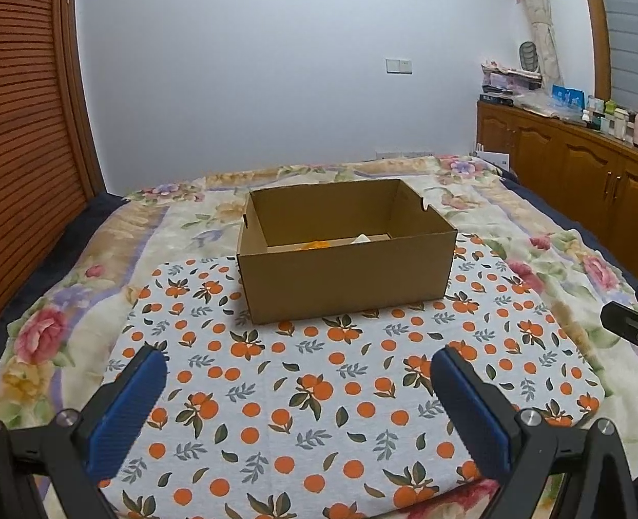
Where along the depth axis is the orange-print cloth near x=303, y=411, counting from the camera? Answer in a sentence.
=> Its depth is about 33.1 cm.
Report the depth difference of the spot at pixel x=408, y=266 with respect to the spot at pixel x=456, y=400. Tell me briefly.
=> Close to 34.8 cm.
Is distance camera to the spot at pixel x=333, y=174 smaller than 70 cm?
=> no
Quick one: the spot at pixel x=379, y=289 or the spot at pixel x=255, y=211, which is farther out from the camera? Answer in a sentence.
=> The spot at pixel x=255, y=211, it's more distant.
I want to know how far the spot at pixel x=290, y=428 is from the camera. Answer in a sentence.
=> It's about 31.2 cm away.
